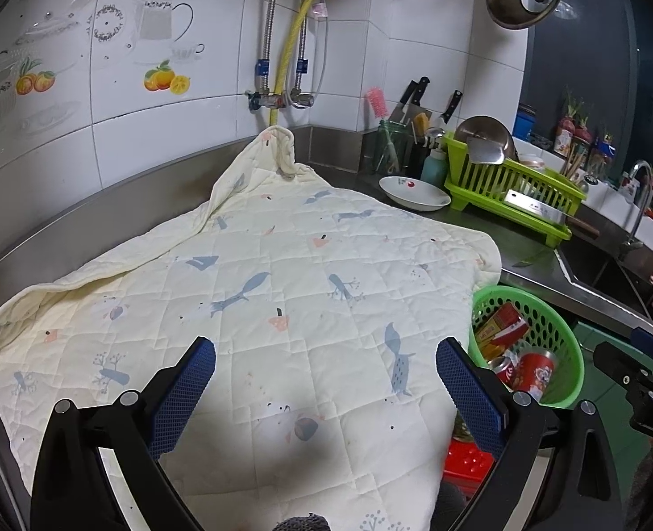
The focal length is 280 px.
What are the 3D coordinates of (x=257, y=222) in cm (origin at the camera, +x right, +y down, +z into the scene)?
(-12.4, -7.8, 48.1)

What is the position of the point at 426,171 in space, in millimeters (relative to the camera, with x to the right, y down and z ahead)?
(289, -272, 730)

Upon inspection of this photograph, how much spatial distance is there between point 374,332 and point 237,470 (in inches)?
8.12

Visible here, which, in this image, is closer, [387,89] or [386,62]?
[386,62]

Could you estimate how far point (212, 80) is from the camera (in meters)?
0.415

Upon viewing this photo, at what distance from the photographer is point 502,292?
455 millimetres

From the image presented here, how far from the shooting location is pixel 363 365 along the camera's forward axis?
0.268 m

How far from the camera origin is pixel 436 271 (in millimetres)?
405

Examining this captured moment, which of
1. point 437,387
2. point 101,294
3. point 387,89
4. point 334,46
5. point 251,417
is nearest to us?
point 251,417

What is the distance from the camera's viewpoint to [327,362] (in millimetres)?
268

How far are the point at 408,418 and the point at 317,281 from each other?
0.691 ft

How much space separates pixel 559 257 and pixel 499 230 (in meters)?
0.197

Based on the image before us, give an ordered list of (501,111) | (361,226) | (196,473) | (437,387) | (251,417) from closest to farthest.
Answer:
(196,473), (251,417), (437,387), (361,226), (501,111)

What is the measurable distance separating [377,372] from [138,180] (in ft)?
1.447

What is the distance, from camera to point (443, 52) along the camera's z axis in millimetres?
656

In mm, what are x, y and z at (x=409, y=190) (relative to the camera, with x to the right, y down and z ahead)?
(221, -201, 696)

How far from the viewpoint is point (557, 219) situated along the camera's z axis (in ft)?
1.656

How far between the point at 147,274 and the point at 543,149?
114.9cm

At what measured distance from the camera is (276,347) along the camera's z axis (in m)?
0.276

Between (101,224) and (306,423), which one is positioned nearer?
(306,423)

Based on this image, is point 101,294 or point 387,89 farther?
point 387,89

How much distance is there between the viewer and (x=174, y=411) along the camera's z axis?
7.1 cm

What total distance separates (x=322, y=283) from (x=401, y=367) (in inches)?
6.02
